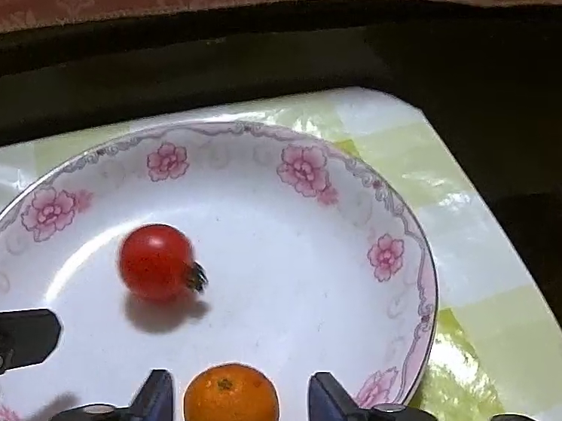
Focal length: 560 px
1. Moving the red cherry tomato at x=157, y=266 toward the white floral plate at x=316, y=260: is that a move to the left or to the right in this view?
right
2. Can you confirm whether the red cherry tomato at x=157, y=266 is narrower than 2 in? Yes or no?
yes
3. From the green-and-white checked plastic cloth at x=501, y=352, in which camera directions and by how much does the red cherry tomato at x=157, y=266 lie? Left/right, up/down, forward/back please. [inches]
left 5.1 in; up 1.3 in; forward 0.4 in
